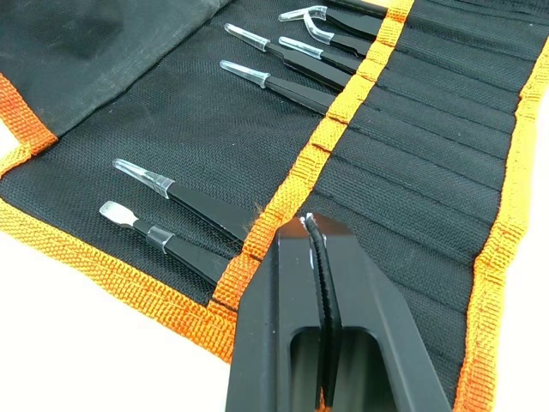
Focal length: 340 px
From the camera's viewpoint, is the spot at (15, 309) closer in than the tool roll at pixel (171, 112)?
Yep.
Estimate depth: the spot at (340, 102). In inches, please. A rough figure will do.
6 in.
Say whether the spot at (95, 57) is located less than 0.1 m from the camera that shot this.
Nope.
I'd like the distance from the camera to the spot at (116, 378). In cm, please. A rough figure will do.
9 cm.
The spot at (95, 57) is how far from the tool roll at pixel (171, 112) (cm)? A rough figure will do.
4 cm.
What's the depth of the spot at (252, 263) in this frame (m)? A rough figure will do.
0.11 m.
